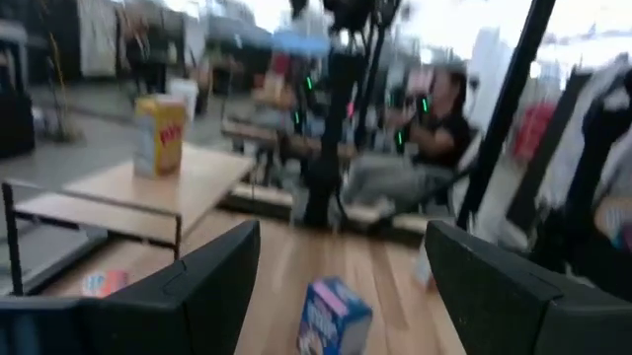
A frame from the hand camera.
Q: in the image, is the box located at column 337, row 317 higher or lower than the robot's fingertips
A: lower
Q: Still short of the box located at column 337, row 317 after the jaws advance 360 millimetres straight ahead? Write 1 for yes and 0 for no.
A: 0
